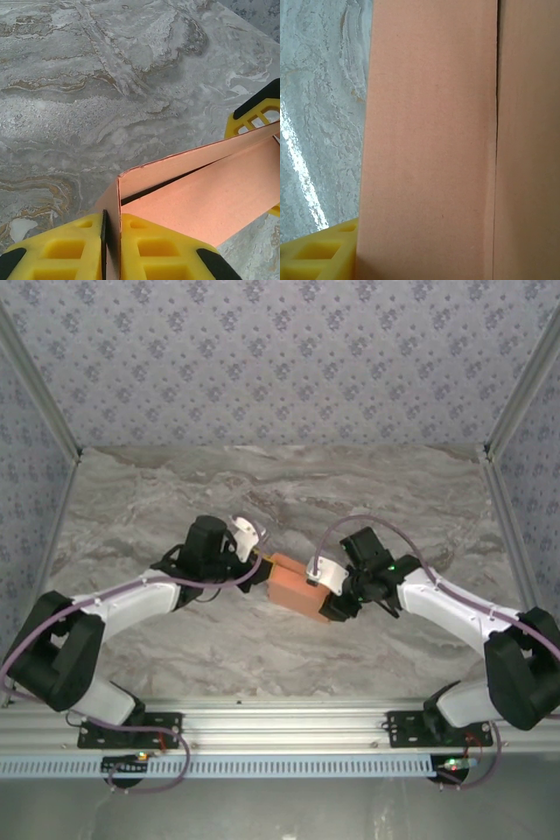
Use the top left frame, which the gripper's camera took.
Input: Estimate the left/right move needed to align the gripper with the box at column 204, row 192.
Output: 5.1 cm right.
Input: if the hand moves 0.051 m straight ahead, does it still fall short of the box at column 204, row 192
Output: Nope.
